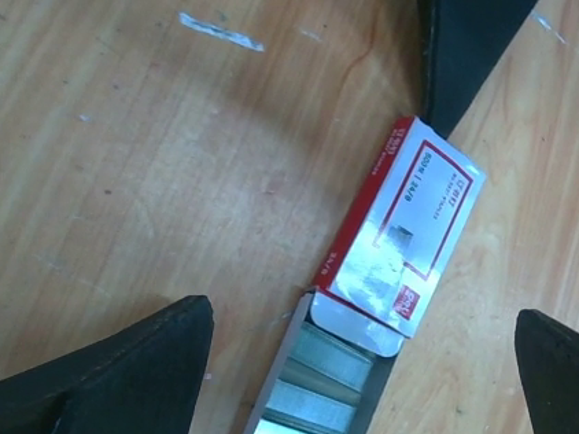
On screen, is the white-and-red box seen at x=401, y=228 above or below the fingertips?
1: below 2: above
2
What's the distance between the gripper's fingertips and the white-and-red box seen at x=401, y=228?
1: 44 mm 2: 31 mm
1
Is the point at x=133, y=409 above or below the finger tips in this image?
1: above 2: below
2
